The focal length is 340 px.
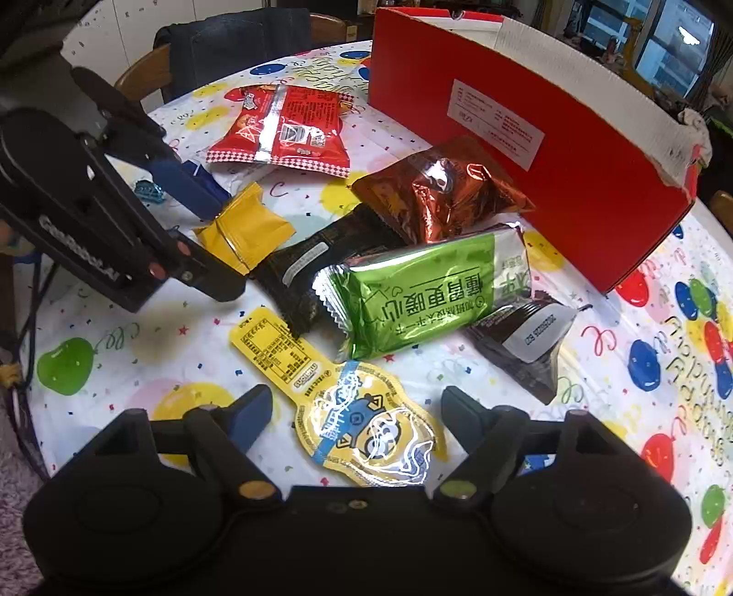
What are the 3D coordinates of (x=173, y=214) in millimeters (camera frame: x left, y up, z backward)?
(136, 72, -217)

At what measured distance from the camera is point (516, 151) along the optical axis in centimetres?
20.2

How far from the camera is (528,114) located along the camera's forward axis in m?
0.17

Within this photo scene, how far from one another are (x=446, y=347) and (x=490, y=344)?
0.080 ft

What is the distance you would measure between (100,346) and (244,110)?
0.630ft

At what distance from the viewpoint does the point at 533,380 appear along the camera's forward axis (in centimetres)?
16.5

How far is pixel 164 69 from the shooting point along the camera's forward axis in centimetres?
40.5

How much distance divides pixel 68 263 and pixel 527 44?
47.4cm

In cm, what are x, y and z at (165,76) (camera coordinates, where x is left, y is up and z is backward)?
(33.7, 40.9, -41.5)

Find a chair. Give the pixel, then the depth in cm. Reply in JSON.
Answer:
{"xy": [151, 78], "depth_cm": 39.7}

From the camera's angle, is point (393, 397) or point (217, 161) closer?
point (393, 397)

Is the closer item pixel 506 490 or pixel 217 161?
pixel 506 490

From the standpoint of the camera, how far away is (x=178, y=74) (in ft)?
1.39

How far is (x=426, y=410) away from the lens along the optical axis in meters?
0.16

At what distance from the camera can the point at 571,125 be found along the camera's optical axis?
15.3 centimetres

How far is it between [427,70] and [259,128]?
5.43 inches

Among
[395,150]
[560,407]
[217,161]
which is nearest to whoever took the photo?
[560,407]

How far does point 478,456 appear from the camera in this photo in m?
0.07

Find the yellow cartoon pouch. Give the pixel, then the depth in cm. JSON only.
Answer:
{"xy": [367, 431], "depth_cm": 14.9}
